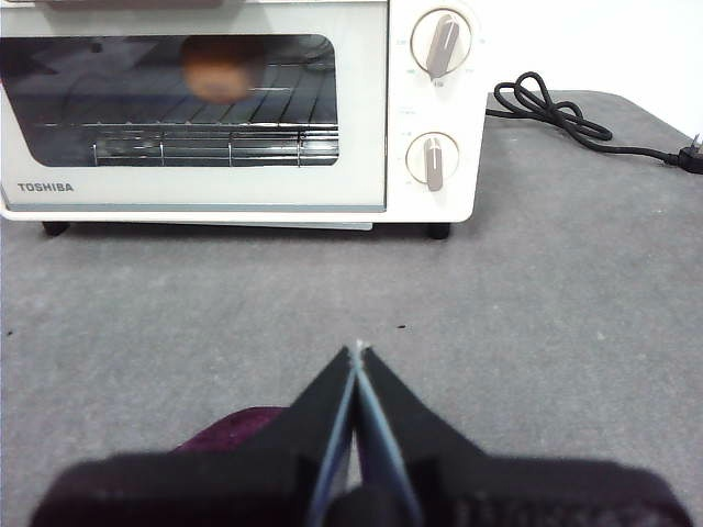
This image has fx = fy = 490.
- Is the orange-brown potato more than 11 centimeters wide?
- No.
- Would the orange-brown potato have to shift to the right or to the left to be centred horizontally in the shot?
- Right.
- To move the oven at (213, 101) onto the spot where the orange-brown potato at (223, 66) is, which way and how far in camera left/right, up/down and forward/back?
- Right: 1.1 centimeters, up: 1.8 centimeters, back: 1.5 centimeters.
